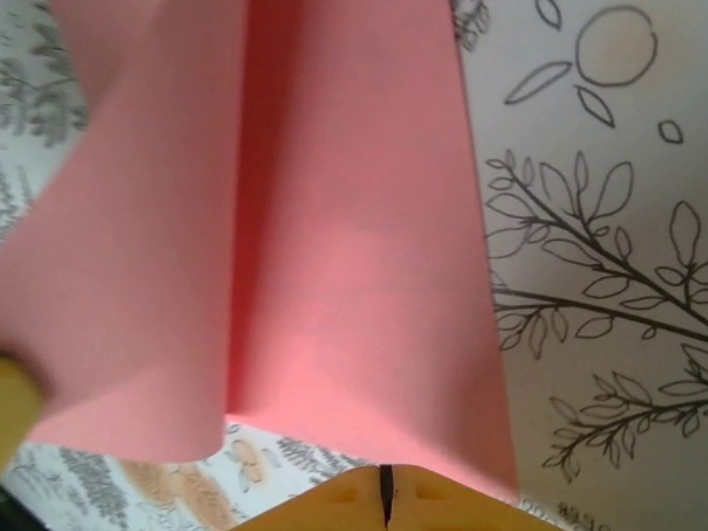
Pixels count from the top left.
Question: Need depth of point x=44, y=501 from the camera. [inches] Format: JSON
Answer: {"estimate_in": 12.5}

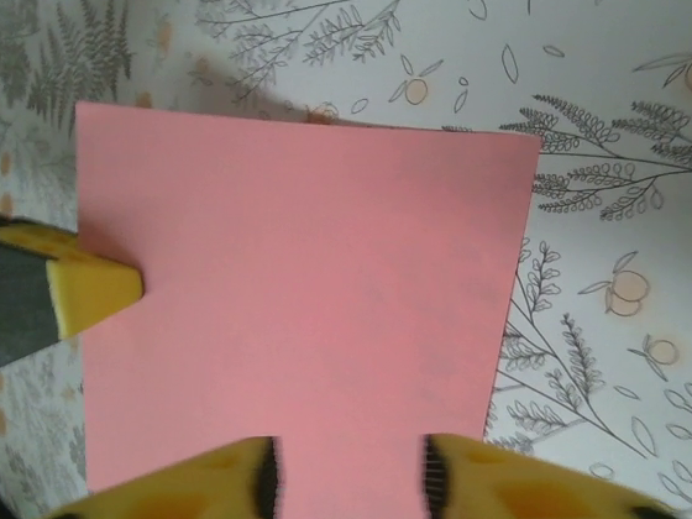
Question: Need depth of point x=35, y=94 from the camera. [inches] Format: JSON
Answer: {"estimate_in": 15.1}

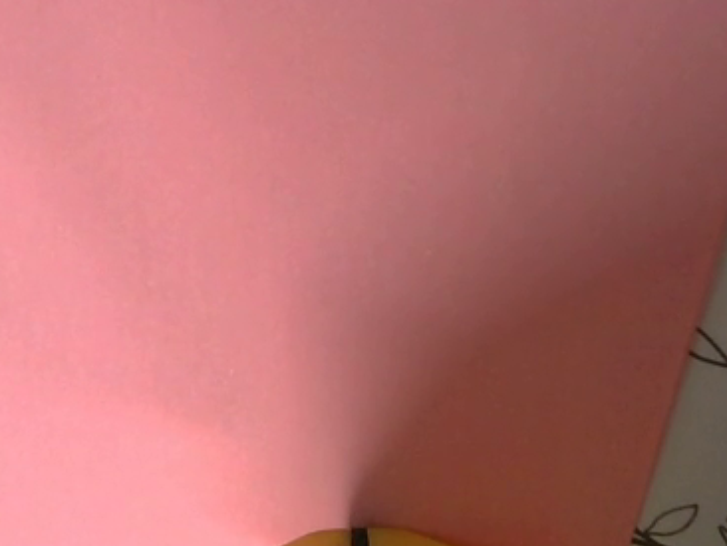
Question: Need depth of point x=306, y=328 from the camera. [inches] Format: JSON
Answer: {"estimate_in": 3.2}

